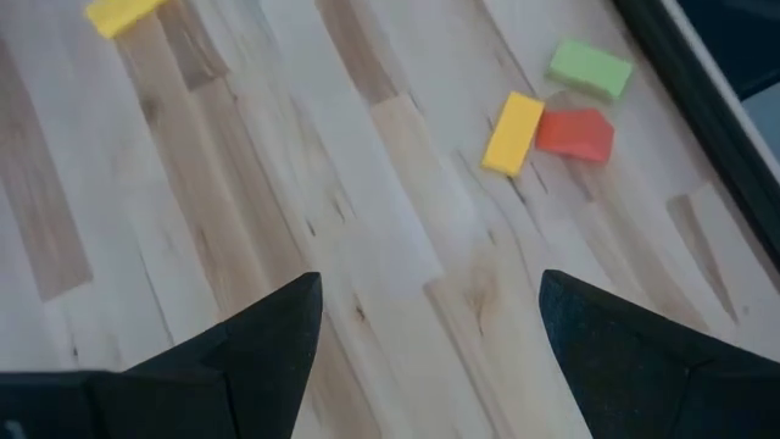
Input: Considering the gripper fingers open to 8 centimeters, is the green block at x=590, y=70 too wide to fit between them? Answer yes or no.
Output: No.
Input: State which way the red block at x=574, y=134 must move sideways for it to be horizontally centred in the photo.
Output: Left.
Input: Going from the yellow block at x=514, y=132 to the green block at x=590, y=70, what are the camera-frame left/right, up/down and forward/back distances?
Output: Right: 6.1 centimeters; up: 5.0 centimeters; forward: 0.3 centimeters.
Input: Does the red block at x=574, y=134 span less than 6.8 centimeters in width? Answer yes or no.
Output: Yes.
Input: is the yellow block at x=514, y=132 too wide for a gripper opening of 5.1 centimeters? Answer yes or no.
Output: No.
